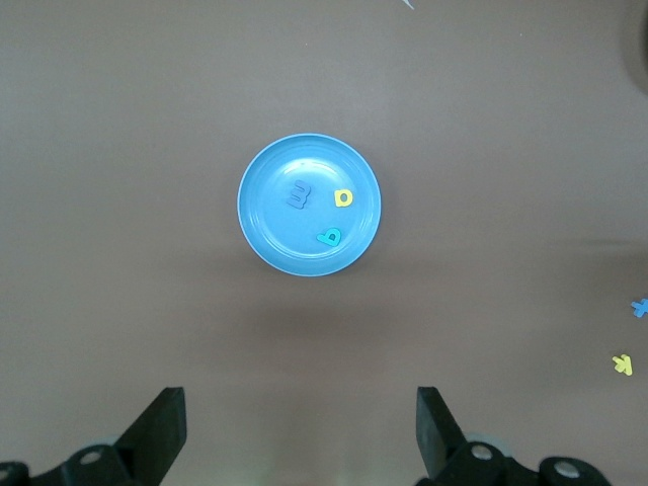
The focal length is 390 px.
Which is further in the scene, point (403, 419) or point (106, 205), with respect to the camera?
point (403, 419)

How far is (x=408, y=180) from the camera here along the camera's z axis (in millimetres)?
557

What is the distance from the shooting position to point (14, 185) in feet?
1.839

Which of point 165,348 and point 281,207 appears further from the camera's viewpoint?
point 165,348

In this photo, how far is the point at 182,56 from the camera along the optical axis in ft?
1.729

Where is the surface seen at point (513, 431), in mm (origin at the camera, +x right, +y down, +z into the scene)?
(302, 298, 630)

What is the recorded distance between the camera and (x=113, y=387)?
618mm

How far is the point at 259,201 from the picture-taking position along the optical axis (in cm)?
55.3

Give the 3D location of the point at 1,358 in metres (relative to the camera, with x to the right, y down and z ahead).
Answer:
(-0.509, 0.174, 0.609)

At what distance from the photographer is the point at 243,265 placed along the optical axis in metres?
0.581

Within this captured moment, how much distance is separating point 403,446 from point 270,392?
0.233m

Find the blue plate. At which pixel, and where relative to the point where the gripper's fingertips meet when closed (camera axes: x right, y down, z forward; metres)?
(295, 238), offset (-0.036, -0.075, 0.402)

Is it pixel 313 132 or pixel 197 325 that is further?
pixel 197 325

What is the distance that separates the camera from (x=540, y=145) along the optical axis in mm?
547

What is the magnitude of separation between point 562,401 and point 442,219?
358 millimetres

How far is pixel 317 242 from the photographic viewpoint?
22.32 inches

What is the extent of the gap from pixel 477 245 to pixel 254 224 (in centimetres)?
32.5

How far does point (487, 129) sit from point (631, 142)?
20.4cm
